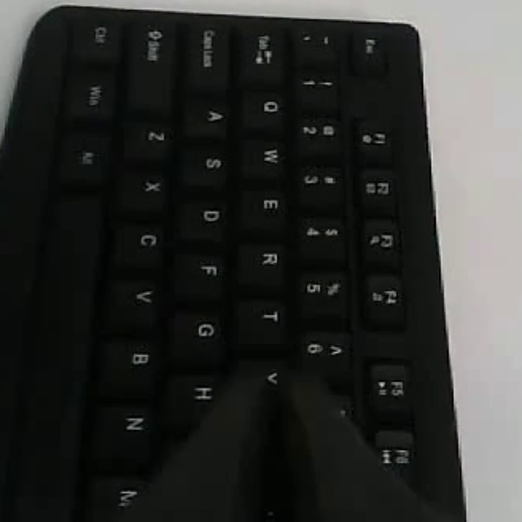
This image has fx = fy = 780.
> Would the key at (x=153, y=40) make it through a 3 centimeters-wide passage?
Yes
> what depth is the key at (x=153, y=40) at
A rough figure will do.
27 centimeters
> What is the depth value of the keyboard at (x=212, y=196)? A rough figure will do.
25 centimeters
